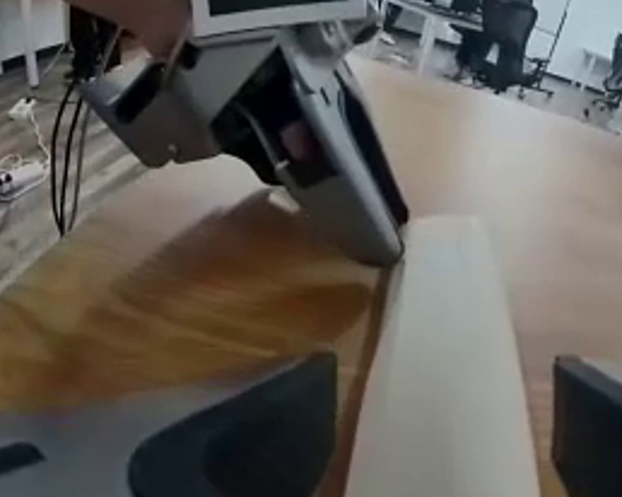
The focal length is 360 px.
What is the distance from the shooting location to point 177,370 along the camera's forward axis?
16.6 cm

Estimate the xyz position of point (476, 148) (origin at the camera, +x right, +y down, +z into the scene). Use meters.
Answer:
(0.183, -0.111, 0.369)

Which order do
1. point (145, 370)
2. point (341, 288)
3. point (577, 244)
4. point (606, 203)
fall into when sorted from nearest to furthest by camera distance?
point (145, 370) → point (341, 288) → point (577, 244) → point (606, 203)

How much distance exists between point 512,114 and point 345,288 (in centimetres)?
47.3

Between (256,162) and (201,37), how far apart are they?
3.65 inches

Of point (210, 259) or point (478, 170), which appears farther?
point (478, 170)

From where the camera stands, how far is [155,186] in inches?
10.25

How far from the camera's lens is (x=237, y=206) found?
0.833ft

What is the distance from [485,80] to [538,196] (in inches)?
103.96

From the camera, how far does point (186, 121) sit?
0.596 feet

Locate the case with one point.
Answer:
[437,348]

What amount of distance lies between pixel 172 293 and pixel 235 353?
0.05 m

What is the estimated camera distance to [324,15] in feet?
0.43

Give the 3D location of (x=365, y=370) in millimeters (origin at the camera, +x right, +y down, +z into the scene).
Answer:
(23, 56, 168)

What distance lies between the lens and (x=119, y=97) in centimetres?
19.3

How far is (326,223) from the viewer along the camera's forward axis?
0.644ft

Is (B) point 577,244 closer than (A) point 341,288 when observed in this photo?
No

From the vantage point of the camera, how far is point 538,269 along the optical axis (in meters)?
0.22
